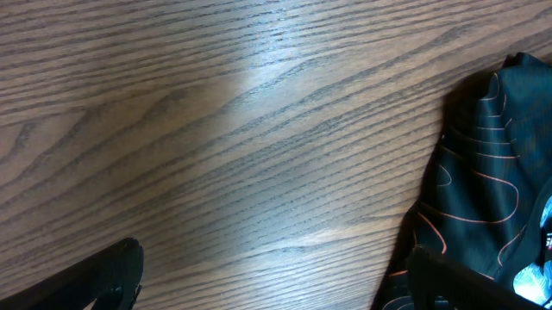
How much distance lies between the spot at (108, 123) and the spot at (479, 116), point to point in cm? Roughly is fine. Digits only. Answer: 24
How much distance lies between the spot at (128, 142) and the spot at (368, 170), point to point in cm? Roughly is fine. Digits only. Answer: 16
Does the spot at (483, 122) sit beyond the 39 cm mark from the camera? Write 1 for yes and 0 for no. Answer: 0
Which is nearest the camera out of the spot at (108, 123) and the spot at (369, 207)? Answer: spot at (108, 123)
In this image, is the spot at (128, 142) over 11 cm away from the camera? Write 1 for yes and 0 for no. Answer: 1
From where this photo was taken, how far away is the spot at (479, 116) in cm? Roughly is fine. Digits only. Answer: 19
